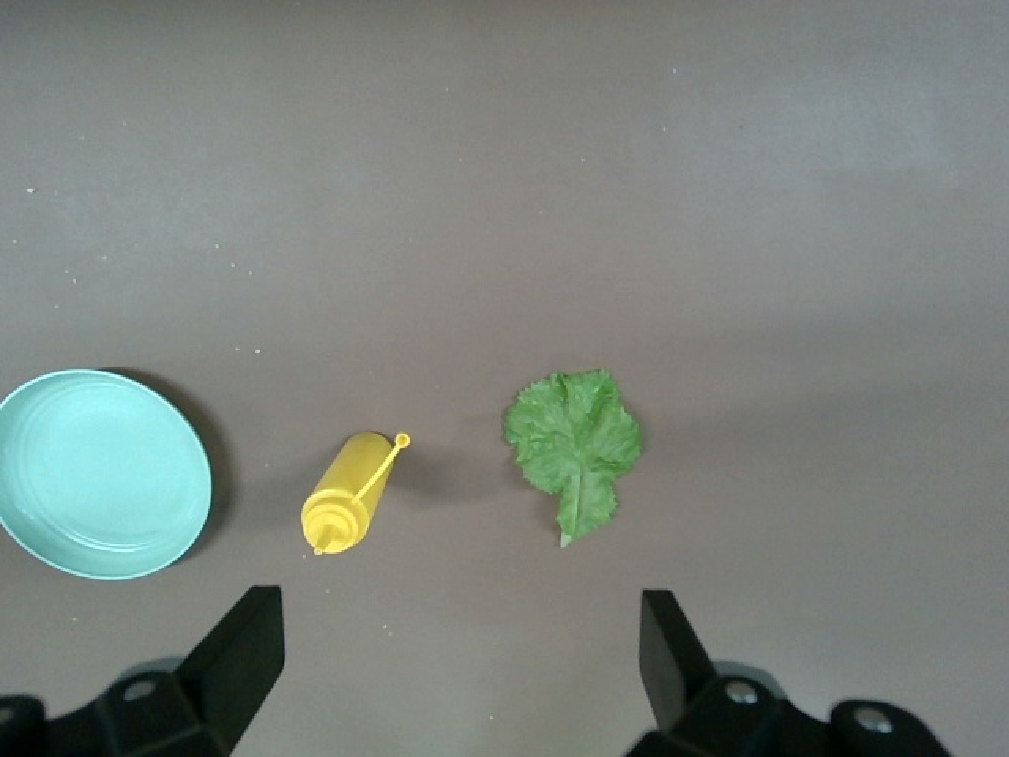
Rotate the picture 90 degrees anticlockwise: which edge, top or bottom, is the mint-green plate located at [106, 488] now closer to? Bottom
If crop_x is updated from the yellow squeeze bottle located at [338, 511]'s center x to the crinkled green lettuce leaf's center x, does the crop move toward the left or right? Right
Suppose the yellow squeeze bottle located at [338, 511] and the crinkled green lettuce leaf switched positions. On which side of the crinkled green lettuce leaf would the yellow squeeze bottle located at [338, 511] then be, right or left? Right
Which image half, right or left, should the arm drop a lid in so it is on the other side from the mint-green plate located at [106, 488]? Right
